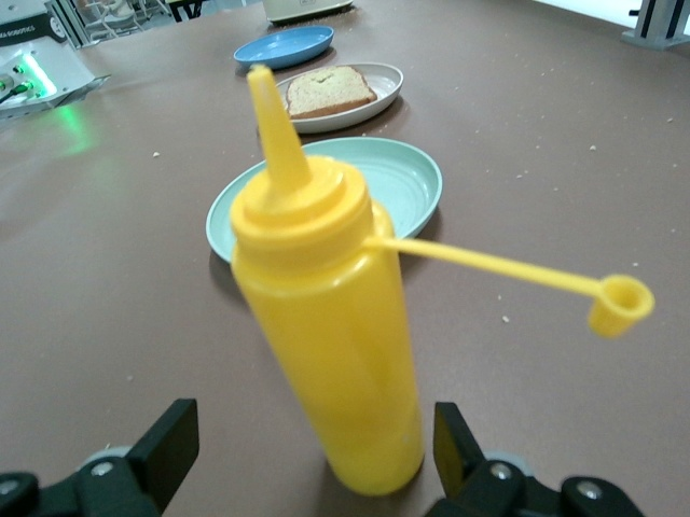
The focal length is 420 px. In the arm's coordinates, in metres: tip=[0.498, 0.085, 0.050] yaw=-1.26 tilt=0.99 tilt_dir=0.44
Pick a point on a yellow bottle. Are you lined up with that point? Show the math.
Yellow bottle: at (329, 346)
Where the gripper would land if lowered straight down: (320, 412)
Offset right in the picture: about 0.018 m
Offset up in the picture: about -0.014 m (as if seen from straight overhead; perspective puts the point's pixel above the landing spot)
Picture right, in the arm's axes = (cos(yaw), sin(yaw)) = (cos(-1.26), sin(-1.26)) = (0.306, -0.952)
Picture up, in the arm's axes = (-sin(yaw), cos(yaw)) = (0.952, 0.306)
Move = offset right * picture right + offset up * picture up = 0.018 * (0.306, -0.952) + (-0.014) * (0.952, 0.306) = (-0.008, -0.021) m
Goal = tip + move = (0.498, 0.085) + (-0.008, -0.021) = (0.490, 0.064) m
Distance to move = sqrt((-0.008)^2 + (-0.021)^2) = 0.022 m
Lined up (within 0.02 m)? 0.022 >= 0.02, so no
